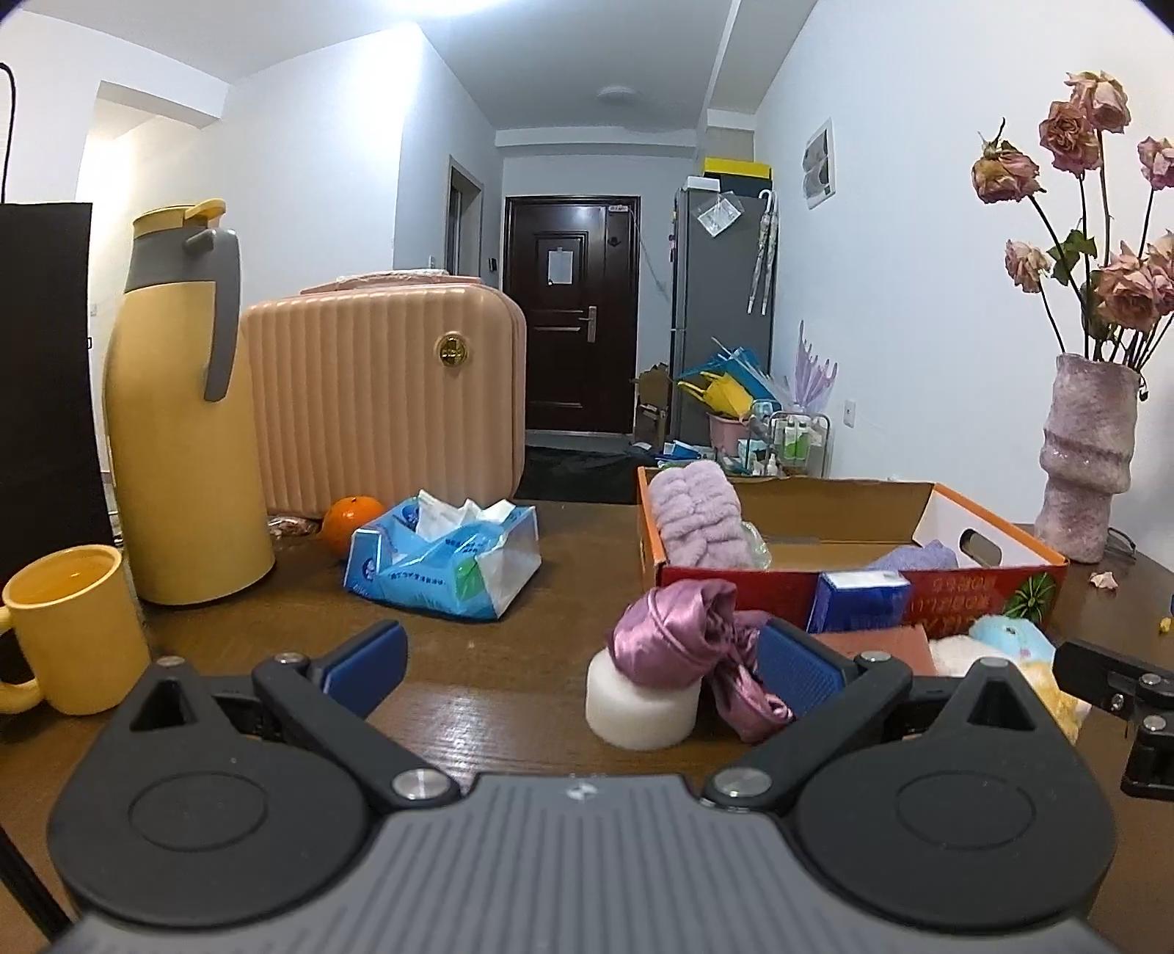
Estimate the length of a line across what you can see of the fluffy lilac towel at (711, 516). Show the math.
Physical span ≈ 5.5 cm
Endpoints: (658, 531), (741, 509)
Span in pixels = √((741 - 658)² + (531 - 509)²) = 86 px
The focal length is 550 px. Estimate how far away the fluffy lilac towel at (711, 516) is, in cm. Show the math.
Distance from the camera = focal length · physical span / span in pixels = 550 · 5.5 / 86 = 35.2 cm
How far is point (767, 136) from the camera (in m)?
2.757
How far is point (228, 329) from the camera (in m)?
0.314
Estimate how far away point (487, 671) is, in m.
0.321
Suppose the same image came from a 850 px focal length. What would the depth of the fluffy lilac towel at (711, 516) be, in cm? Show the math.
Distance from the camera = focal length · physical span / span in pixels = 850 · 5.5 / 86 = 54.4 cm
